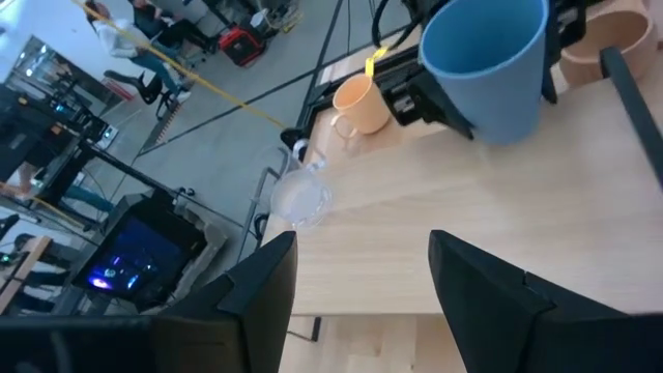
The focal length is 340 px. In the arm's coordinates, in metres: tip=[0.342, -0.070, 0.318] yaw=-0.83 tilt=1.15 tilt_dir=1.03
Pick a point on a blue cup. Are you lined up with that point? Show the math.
Blue cup: at (482, 47)
Spot straight below the gripper: (497, 369)
Gap right in the image ≈ 0.074 m, after correcting for the viewing angle (in raw pixels, the point is left of the landing spot)
Gap up in the image ≈ 0.205 m
Image right, in the arm's axes = (cos(yaw), sin(yaw)) = (cos(-0.83), sin(-0.83)) = (0.675, -0.738)
Image up, in the arm's axes = (-sin(yaw), cos(yaw)) = (0.738, 0.675)
Move = gap right × image right + gap up × image up = 0.074 × (0.675, -0.738) + 0.205 × (0.738, 0.675) = (0.201, 0.084) m
Target = tip + move = (0.342, -0.070) + (0.201, 0.084) = (0.543, 0.014) m
Length of the move = √(0.201² + 0.084²) = 0.218 m
Lined up (within 0.02 m)? 0.218 ≥ 0.02, so no
